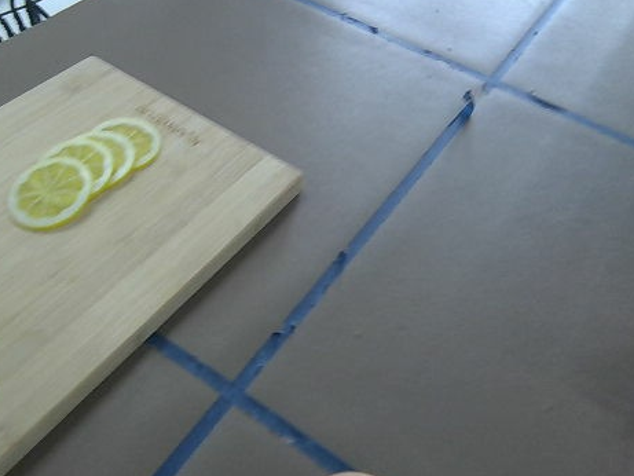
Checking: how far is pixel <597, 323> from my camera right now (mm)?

about 446 mm

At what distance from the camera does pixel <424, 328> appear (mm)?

about 433 mm

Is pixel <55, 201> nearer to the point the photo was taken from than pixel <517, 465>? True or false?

false

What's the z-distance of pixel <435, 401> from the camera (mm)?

about 400 mm

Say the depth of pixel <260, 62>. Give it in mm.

about 610 mm

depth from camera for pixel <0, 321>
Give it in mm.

about 387 mm

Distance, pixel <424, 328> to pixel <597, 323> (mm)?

about 122 mm

